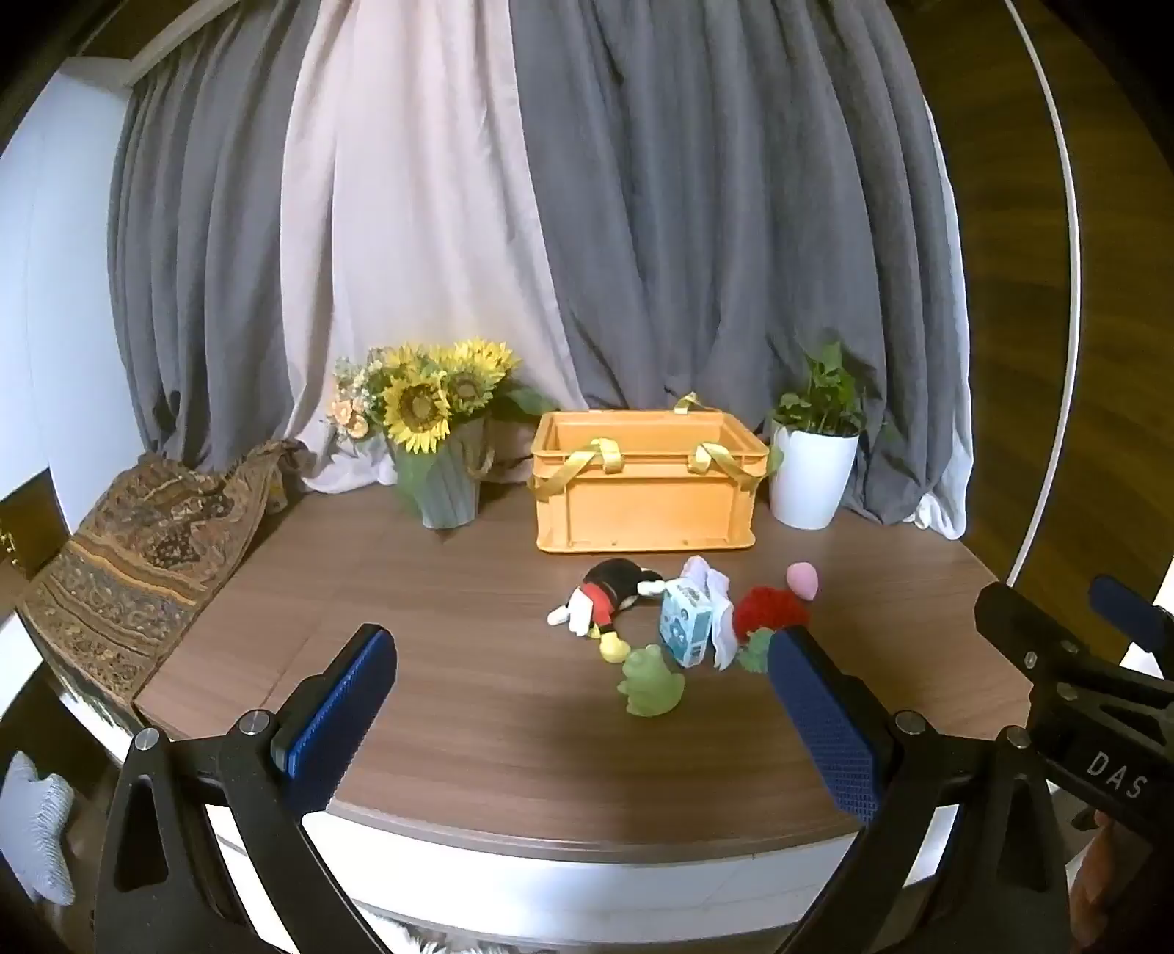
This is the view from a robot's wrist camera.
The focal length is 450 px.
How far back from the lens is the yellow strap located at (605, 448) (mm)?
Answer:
About 514 mm from the camera.
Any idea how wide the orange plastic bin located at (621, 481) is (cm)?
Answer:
Probably around 28.3 cm.
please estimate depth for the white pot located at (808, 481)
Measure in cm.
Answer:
The depth is 58.9 cm.
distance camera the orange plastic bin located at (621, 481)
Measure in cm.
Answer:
The camera is 54.5 cm from the orange plastic bin located at (621, 481).
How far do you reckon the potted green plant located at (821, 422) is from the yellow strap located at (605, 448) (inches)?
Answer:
roughly 13.7 in
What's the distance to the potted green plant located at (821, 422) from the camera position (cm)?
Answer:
Somewhere near 60.2 cm.
